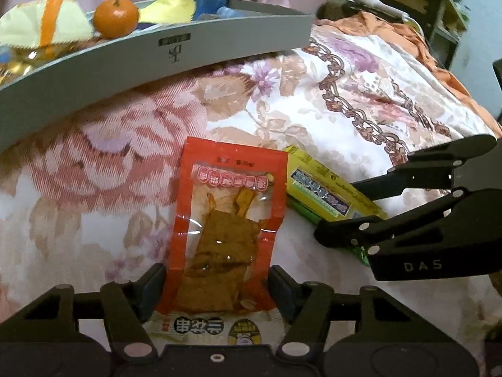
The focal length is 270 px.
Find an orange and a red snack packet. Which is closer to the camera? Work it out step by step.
Orange: pixel (115, 18), depth ≈ 14.2 cm
Red snack packet: pixel (231, 198), depth ≈ 17.1 cm
Comparison: 14.2 < 17.1
Closer: orange
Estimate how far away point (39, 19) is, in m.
0.12
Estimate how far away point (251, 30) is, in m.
0.17
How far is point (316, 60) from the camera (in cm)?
25.1
